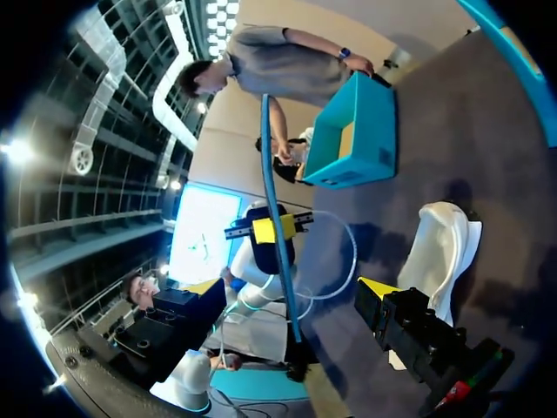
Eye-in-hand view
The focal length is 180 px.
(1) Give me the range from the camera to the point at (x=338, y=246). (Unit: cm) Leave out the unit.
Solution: 62.5
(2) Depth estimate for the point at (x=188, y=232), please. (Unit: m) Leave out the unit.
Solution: 1.680
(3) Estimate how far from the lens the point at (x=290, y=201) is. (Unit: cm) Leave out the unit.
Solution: 210.5
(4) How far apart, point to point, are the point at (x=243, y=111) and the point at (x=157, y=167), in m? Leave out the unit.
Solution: 4.262
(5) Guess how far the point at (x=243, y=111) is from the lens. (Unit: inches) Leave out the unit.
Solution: 73.7
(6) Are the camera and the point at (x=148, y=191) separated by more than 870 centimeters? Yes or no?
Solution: No.
